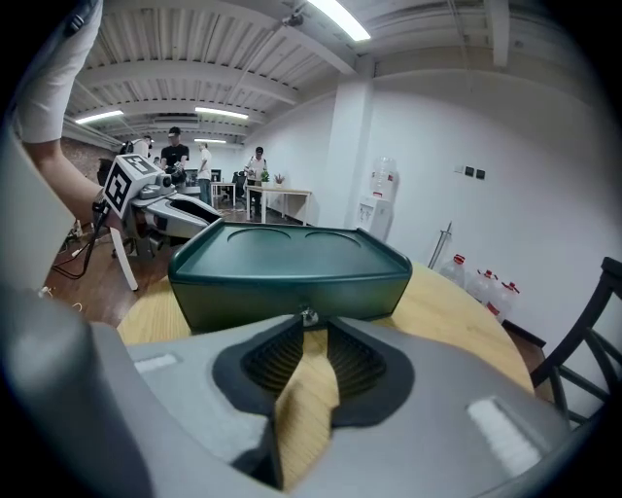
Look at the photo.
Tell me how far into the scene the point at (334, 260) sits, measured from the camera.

15.2 centimeters

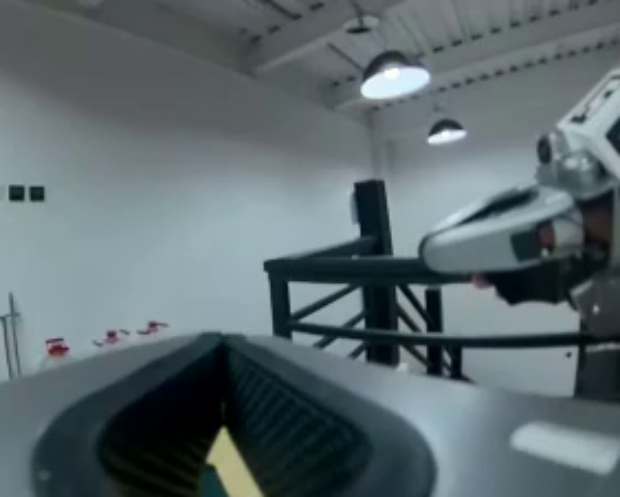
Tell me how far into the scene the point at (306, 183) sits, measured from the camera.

363.8 centimeters

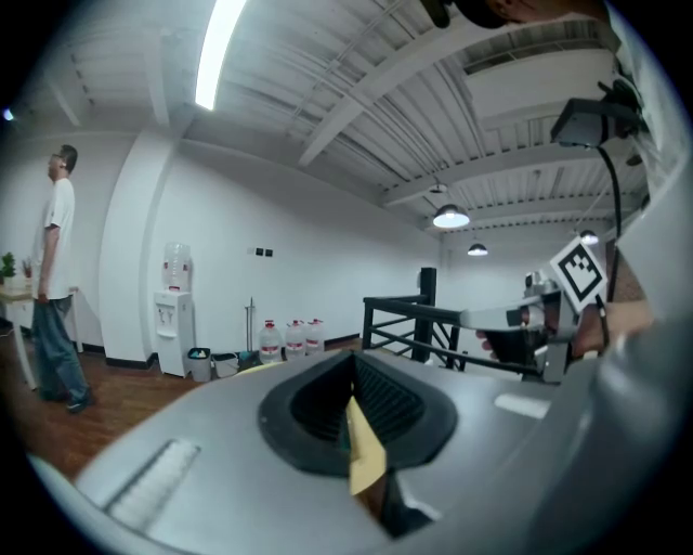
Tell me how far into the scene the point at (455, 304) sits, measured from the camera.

448.5 centimeters

